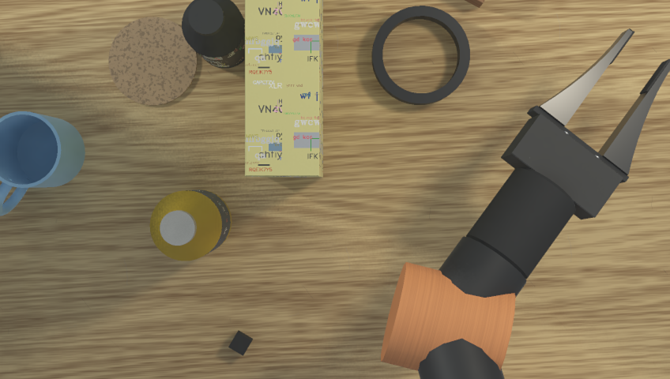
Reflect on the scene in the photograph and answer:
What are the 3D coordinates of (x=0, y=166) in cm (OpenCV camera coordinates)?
(-31.3, -2.2, 111.0)

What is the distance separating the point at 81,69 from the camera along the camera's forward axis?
118.6 cm

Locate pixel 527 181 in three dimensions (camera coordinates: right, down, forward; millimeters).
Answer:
(163, -7, 1006)

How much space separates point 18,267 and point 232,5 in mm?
356

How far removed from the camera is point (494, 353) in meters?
0.969

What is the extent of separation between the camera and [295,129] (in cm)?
89.6

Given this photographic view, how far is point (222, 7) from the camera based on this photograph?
40.84 inches

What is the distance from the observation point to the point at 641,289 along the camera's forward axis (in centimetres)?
118.8

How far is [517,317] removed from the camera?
1188 millimetres

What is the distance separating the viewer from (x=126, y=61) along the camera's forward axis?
46.54 inches

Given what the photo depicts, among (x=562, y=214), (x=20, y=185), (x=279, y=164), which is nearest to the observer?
(x=279, y=164)

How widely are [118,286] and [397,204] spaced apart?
0.290 m

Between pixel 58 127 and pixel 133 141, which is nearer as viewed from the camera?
pixel 58 127

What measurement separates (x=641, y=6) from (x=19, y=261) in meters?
0.672

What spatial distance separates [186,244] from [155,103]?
201 mm

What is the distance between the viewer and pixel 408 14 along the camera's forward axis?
1162 millimetres

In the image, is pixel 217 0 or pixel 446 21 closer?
pixel 217 0
